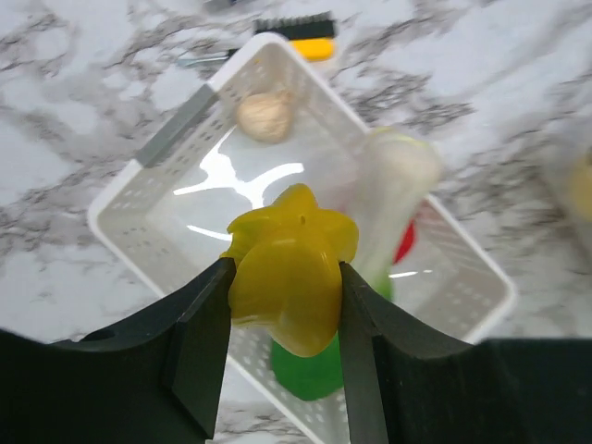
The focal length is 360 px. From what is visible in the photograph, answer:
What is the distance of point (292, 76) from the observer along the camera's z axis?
298 mm

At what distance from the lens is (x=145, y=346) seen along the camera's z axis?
6.4cm

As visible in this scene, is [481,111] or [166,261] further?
[481,111]

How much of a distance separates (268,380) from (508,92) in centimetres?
35.4

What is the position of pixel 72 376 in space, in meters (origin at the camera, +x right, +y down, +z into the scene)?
(-0.029, 0.020, 0.047)

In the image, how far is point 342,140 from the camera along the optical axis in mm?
345

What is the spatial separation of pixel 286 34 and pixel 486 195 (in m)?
0.25

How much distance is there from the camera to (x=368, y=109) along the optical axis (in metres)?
0.35

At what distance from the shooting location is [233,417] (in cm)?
38.5

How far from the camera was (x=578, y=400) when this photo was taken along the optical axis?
30mm

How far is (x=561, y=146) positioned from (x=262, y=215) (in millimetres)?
370

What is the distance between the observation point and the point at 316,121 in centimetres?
34.9

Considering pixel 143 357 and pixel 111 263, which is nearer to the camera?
pixel 143 357

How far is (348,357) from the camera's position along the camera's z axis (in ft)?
0.35

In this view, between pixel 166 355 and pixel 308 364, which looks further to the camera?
pixel 308 364

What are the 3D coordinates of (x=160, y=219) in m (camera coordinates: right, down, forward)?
(-0.137, -0.007, 0.358)

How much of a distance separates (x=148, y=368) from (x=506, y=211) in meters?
0.39

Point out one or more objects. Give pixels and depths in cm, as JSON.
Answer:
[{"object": "small yellow-and-black brush", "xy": [305, 38], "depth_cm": 33.6}, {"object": "white tray", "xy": [166, 203], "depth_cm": 35.7}, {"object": "yellow star-shaped toy fruit", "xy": [291, 265], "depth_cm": 11.2}]
